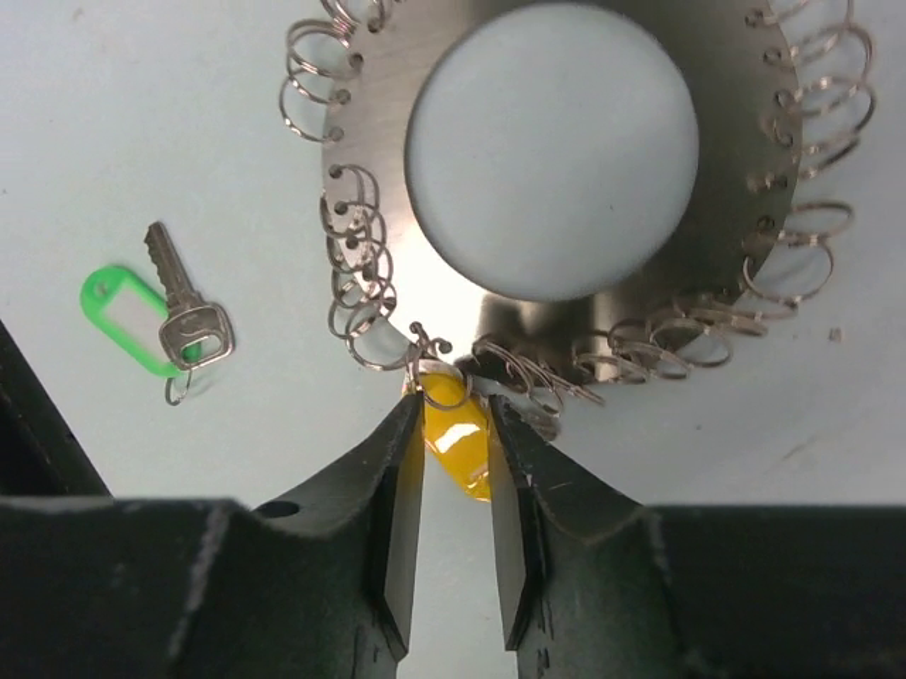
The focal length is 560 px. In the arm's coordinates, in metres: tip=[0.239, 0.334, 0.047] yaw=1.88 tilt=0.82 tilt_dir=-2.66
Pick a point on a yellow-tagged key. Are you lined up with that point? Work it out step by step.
Yellow-tagged key: pixel (455, 432)
Where the gripper would land if lowered straight down: (471, 388)
Gap right in the picture ≈ -0.005 m
Gap up in the picture ≈ -0.014 m
Picture right, in the arm's axes = (cos(yaw), sin(yaw)) = (cos(1.88), sin(1.88)) = (-0.304, 0.953)
Picture up, in the arm's axes = (-sin(yaw), cos(yaw)) = (-0.953, -0.304)
Move = gap right × picture right + gap up × picture up = -0.005 × (-0.304, 0.953) + (-0.014) × (-0.953, -0.304) = (0.015, -0.001) m
Target = tip + move = (0.239, 0.334) + (0.015, -0.001) = (0.254, 0.333) m
Length of the move = √(0.015² + (-0.001)²) = 0.015 m
Lined up (within 0.02 m)? 0.015 < 0.02, so yes
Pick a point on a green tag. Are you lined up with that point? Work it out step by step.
Green tag: pixel (121, 304)
Where the gripper would land if lowered straight down: (471, 388)
Gap right in the picture ≈ -0.128 m
Gap up in the picture ≈ 0.027 m
Picture right, in the arm's axes = (cos(yaw), sin(yaw)) = (cos(1.88), sin(1.88)) = (-0.304, 0.953)
Picture up, in the arm's axes = (-sin(yaw), cos(yaw)) = (-0.953, -0.304)
Move = gap right × picture right + gap up × picture up = -0.128 × (-0.304, 0.953) + 0.027 × (-0.953, -0.304) = (0.013, -0.130) m
Target = tip + move = (0.239, 0.334) + (0.013, -0.130) = (0.252, 0.204) m
Length of the move = √(0.013² + (-0.130)²) = 0.131 m
Lined up (within 0.02 m)? 0.131 ≥ 0.02, so no
